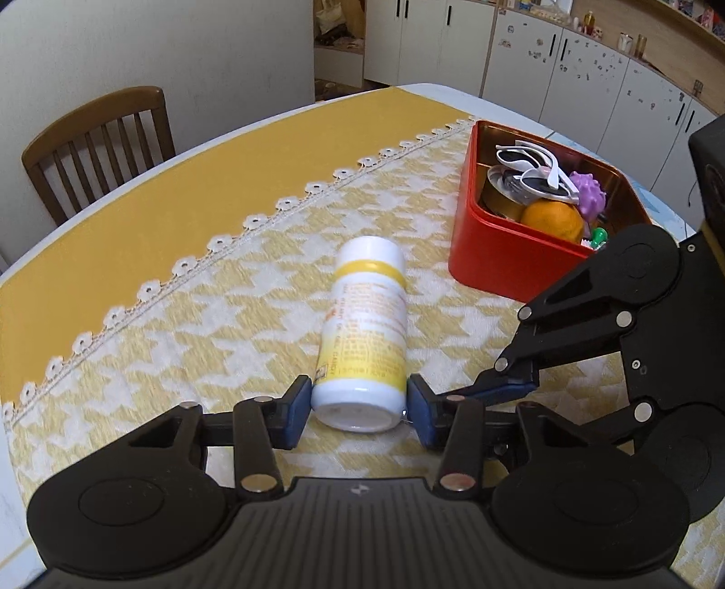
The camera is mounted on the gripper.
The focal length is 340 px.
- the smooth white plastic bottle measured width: 3.9 cm
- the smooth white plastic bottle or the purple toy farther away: The purple toy
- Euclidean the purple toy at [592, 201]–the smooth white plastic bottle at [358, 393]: 28.7 cm
